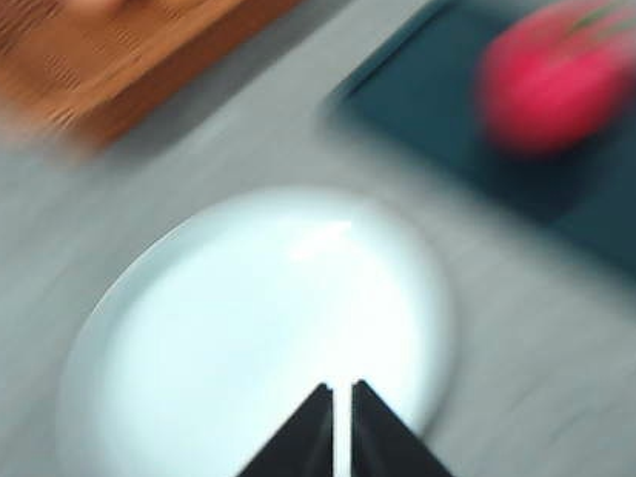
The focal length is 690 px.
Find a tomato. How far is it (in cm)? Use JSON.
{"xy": [561, 74], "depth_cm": 38.3}
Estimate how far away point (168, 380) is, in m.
0.371
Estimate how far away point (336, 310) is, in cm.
38.5
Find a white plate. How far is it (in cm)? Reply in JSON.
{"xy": [284, 293], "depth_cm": 39.5}
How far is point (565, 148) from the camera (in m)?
0.434
